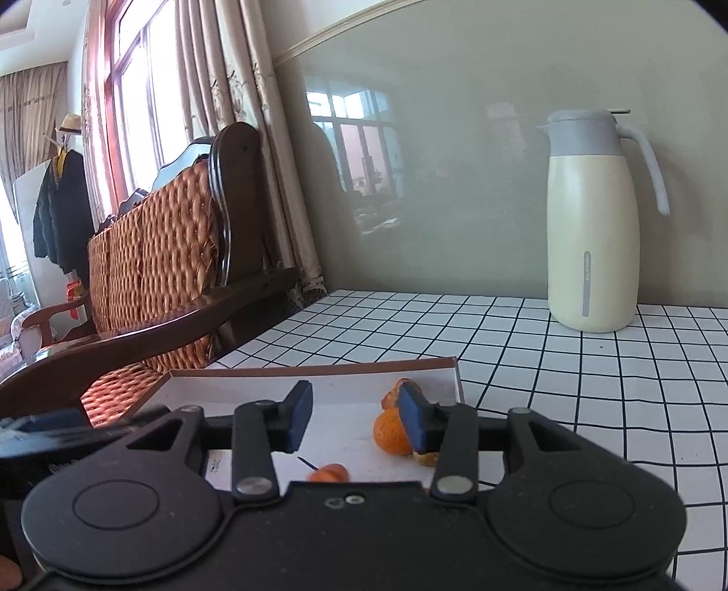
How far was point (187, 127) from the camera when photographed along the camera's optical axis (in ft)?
2.41

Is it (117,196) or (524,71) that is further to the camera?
(117,196)

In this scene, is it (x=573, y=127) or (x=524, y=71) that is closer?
(x=573, y=127)

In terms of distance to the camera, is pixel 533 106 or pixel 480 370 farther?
pixel 533 106

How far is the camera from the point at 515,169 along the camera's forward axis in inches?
17.84

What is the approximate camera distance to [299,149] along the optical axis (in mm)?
675

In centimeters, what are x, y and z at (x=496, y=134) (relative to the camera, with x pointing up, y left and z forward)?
(27.1, -21.7, 44.8)

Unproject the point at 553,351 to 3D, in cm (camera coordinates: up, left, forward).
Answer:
(-4.9, -22.4, 34.0)

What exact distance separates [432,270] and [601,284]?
0.32 meters

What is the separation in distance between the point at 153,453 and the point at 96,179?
207.8 centimetres

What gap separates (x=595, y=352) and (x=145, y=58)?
1.98 m

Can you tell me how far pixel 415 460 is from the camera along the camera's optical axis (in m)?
0.24

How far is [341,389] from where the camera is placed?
0.32m

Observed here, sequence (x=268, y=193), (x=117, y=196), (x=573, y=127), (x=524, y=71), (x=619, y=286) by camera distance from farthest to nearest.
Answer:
(x=117, y=196) > (x=268, y=193) > (x=524, y=71) > (x=619, y=286) > (x=573, y=127)

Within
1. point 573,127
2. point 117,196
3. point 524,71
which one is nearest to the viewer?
point 573,127

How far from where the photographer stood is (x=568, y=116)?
0.28 meters

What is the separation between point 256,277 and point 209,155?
0.28m

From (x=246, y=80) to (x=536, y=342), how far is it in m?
0.75

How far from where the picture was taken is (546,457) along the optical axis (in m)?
0.06

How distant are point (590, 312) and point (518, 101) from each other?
0.33 meters

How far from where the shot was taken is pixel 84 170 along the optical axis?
1493mm

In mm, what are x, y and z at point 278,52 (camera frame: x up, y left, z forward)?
(586, 179, 597)

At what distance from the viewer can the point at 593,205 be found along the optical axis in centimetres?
30.0
